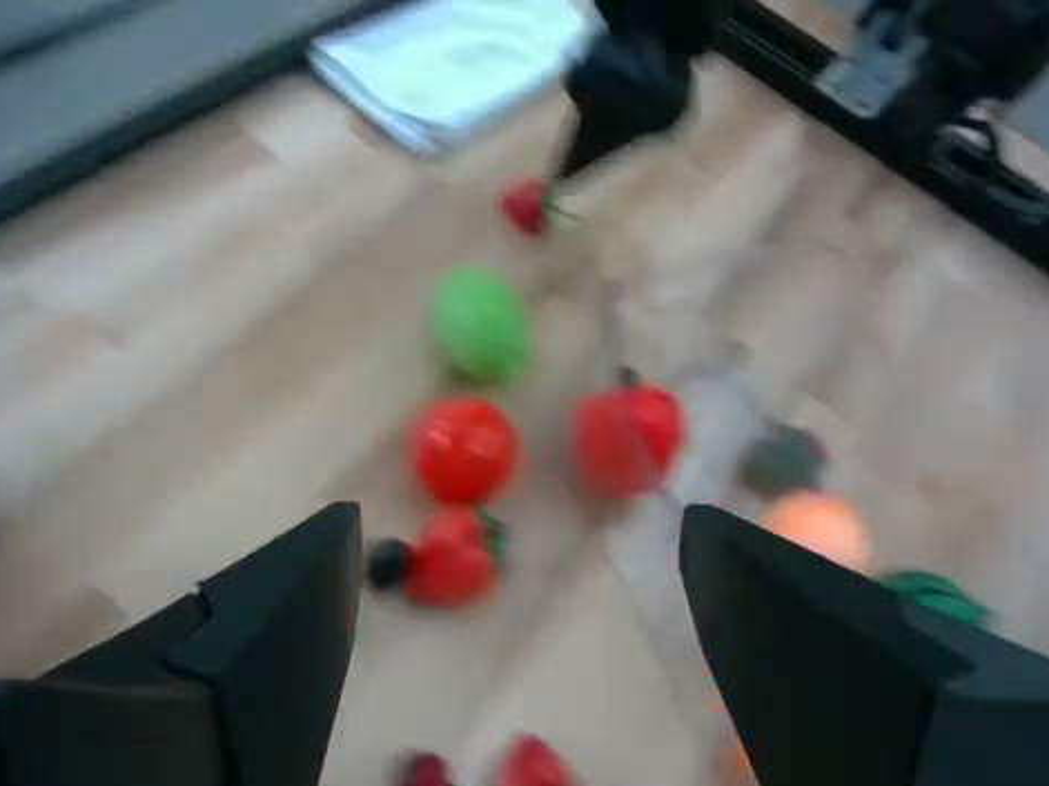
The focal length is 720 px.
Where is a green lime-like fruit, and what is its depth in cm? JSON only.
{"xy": [479, 310], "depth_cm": 37.9}
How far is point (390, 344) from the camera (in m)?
0.41
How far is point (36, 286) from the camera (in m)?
0.38
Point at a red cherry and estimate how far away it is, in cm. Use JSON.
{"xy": [524, 197], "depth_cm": 45.8}
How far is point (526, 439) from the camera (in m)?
0.40
